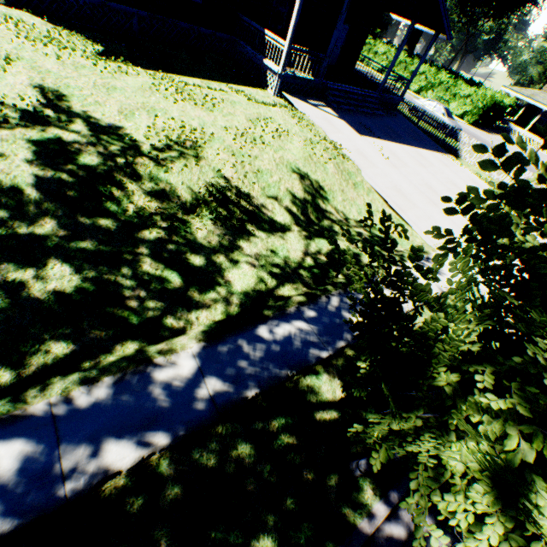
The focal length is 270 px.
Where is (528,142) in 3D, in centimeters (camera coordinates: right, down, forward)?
(3454, -1776, 3703)

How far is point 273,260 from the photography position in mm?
6441

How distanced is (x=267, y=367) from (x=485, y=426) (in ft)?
11.0

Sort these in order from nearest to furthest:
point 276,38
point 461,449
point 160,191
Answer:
1. point 461,449
2. point 160,191
3. point 276,38

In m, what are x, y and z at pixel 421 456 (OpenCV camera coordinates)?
(0.73, 0.90, 1.34)

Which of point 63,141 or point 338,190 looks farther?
point 338,190

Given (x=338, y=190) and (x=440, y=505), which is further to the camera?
(x=338, y=190)

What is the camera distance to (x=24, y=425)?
3.18 meters

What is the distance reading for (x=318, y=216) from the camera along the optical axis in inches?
322

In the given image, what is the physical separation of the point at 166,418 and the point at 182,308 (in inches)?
72.1

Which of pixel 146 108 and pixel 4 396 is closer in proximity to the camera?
pixel 4 396

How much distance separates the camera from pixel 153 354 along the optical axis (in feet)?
13.5

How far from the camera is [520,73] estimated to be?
260 ft

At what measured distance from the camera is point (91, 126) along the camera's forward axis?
6691 mm

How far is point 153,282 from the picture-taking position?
506 centimetres

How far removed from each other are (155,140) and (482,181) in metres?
17.4

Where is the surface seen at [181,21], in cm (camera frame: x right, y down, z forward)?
(-449, -1230, 1337)

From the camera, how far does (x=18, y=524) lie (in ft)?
8.81

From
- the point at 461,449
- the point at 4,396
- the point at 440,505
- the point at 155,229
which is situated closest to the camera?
the point at 440,505

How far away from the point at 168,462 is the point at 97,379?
4.77 feet

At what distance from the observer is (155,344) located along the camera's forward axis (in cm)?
430

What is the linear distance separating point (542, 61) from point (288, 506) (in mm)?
120039

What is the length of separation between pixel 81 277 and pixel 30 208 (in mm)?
1764
